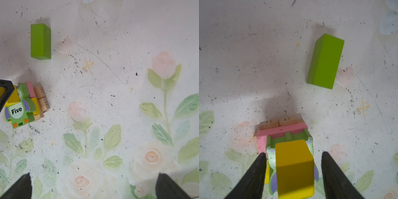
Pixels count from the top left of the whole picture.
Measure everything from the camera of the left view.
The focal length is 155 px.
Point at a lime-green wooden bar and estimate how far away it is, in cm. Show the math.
Position in the image: (41, 42)
Opposite edges: (30, 41), (50, 41)
Size in pixels = 50 − 30 = 20 px
True size ≈ 3.9 cm
Distance from the camera = focal length × true size / size in pixels = 155 × 3.9 / 20 = 30.2 cm
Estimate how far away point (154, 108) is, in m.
0.287
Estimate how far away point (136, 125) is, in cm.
29.4
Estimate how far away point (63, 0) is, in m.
0.322
